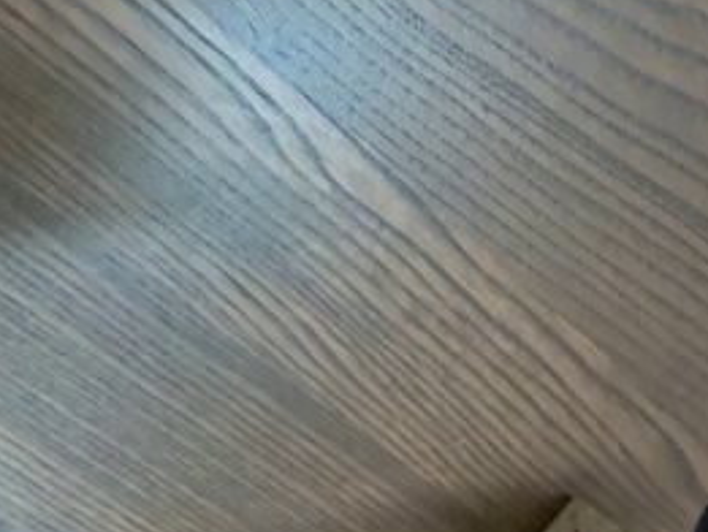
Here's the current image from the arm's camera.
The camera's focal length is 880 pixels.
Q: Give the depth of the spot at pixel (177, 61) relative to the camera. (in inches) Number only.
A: 9.6
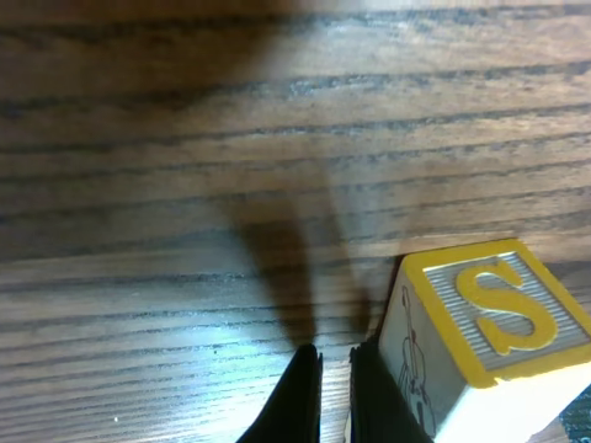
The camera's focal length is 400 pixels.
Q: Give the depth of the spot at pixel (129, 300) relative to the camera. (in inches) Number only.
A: 2.9
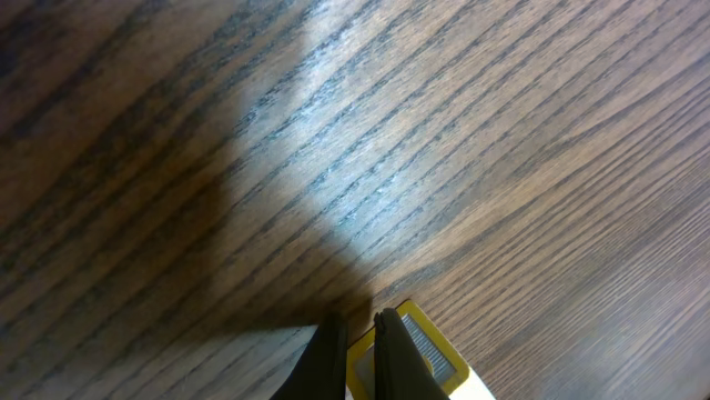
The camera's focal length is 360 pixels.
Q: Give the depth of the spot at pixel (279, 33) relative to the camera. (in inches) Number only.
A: 2.6
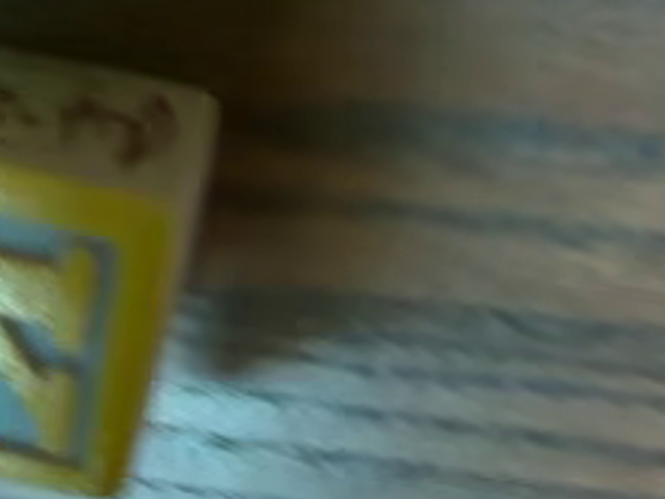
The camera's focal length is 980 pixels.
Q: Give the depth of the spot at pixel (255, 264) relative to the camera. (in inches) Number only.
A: 4.3
